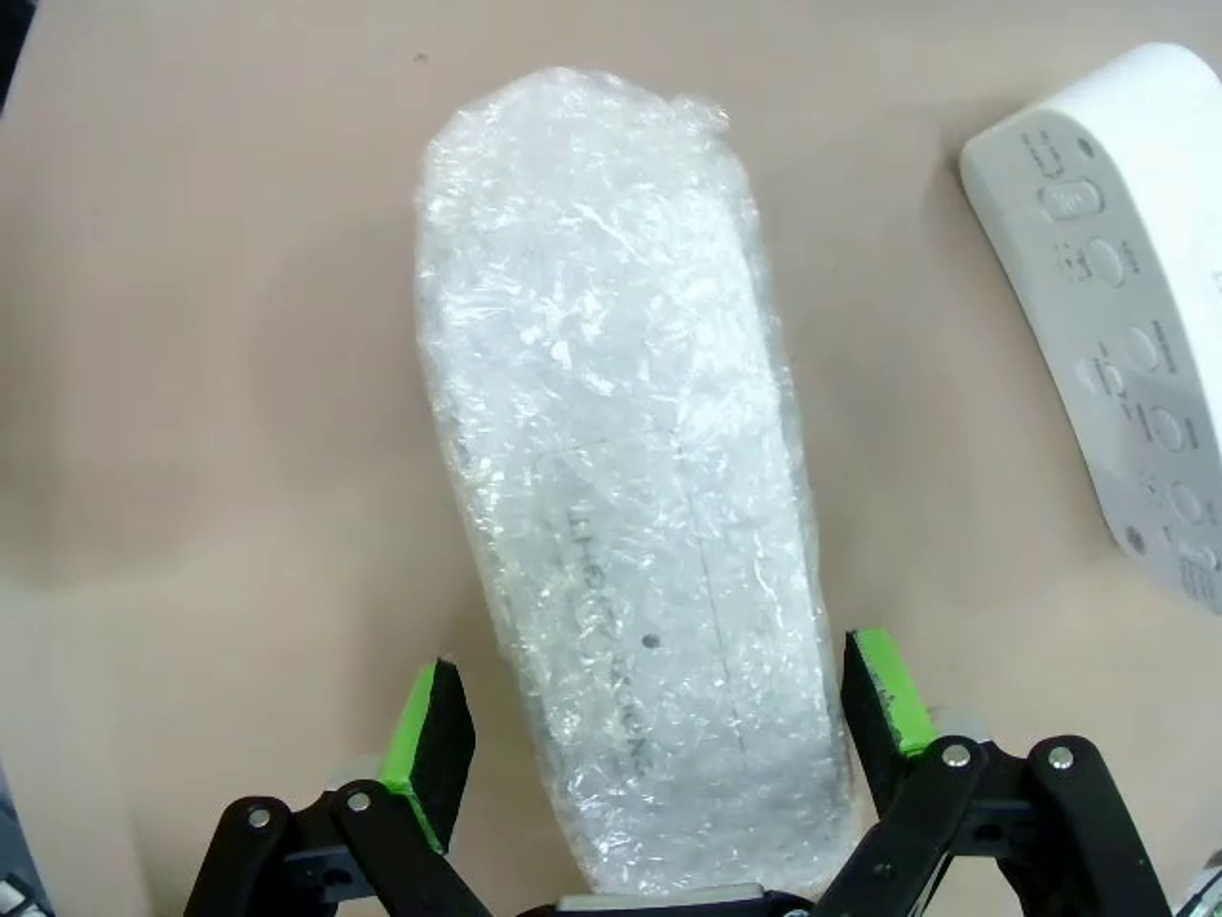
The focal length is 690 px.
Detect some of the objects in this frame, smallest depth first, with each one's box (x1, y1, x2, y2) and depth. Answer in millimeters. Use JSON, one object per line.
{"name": "bubble wrapped package", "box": [418, 69, 855, 894], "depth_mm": 95}
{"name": "white plastic device", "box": [960, 44, 1222, 613], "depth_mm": 106}

